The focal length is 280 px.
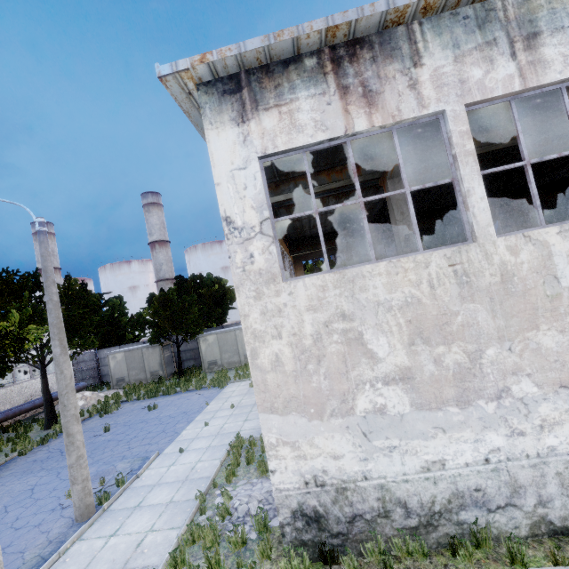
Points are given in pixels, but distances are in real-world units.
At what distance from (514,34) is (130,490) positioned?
1521 cm

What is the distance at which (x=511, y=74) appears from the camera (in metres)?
5.37

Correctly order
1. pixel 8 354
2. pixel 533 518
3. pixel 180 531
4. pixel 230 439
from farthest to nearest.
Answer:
1. pixel 8 354
2. pixel 230 439
3. pixel 180 531
4. pixel 533 518

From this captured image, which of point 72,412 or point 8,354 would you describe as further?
point 8,354

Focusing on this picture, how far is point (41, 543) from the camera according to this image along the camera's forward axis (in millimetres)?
7512

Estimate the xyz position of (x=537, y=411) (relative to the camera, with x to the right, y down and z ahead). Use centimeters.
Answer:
(455, 228, 512)

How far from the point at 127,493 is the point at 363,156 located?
47.4 feet

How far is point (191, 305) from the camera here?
78.8 ft

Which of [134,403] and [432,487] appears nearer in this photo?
[432,487]

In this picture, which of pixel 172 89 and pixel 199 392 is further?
pixel 199 392

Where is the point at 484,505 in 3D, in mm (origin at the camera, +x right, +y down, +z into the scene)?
(3636, 4007, 5160)

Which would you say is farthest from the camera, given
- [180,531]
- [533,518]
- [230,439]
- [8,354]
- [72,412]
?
[8,354]

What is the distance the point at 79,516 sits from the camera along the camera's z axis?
806cm

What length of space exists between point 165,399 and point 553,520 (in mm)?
19647

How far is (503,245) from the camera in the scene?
5277 mm

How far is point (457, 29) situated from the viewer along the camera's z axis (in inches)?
217

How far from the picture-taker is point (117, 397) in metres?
21.9

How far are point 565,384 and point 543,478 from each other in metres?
1.72

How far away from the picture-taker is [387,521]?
5332mm

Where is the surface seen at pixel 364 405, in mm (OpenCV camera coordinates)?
(1541, 2324, 5449)

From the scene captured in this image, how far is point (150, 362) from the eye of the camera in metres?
26.2

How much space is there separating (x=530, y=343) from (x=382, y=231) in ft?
53.3

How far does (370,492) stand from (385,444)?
37.5 inches
